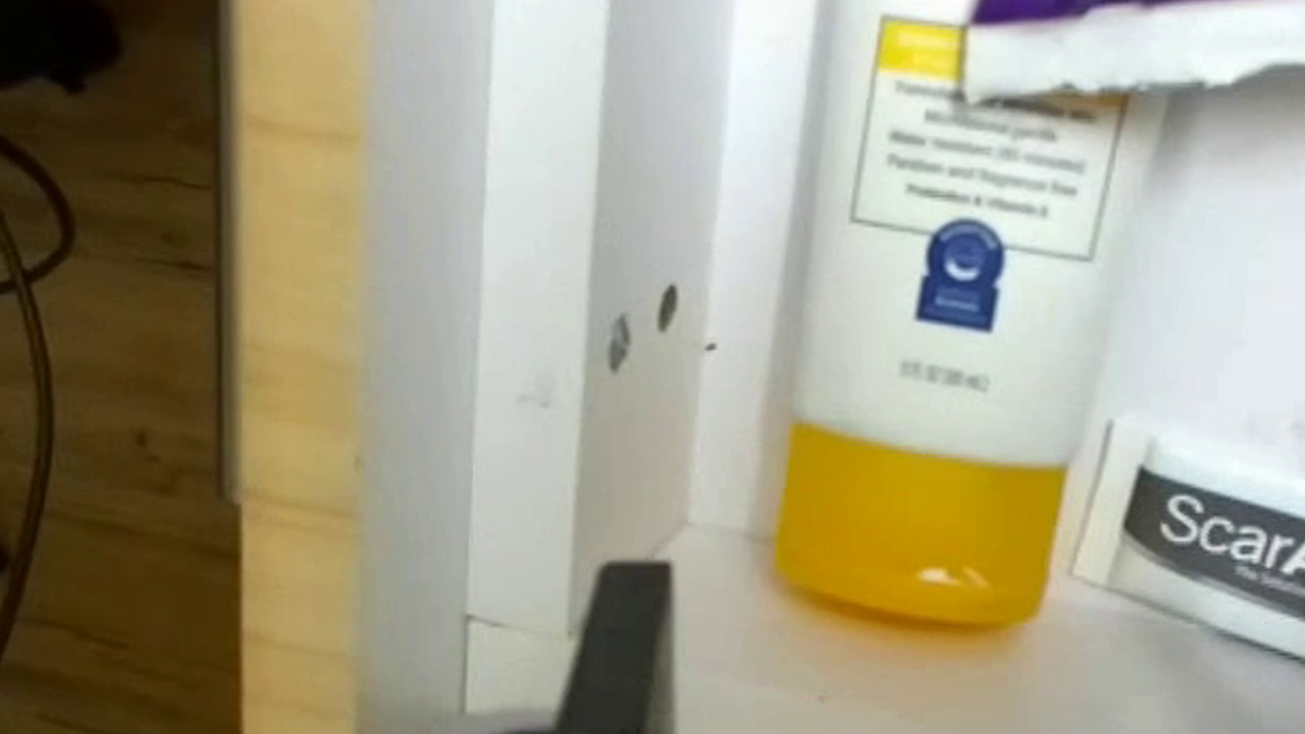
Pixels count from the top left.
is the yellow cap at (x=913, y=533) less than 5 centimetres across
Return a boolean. true
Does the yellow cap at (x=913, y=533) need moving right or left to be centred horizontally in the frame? left
